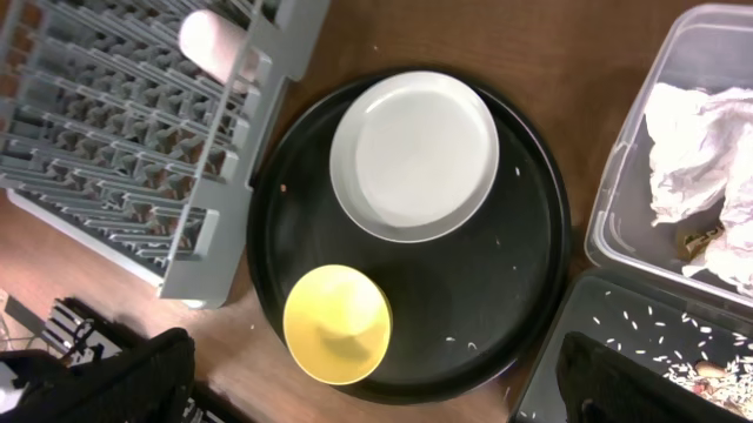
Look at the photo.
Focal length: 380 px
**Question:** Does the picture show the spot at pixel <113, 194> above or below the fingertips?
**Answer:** above

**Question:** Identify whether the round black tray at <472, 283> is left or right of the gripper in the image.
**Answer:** right

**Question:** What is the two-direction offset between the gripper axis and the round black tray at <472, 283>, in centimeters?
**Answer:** right: 10.0 centimeters, then down: 16.1 centimeters

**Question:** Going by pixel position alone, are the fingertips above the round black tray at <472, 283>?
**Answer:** no

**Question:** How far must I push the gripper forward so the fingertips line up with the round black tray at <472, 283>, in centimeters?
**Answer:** ~25.5 centimeters

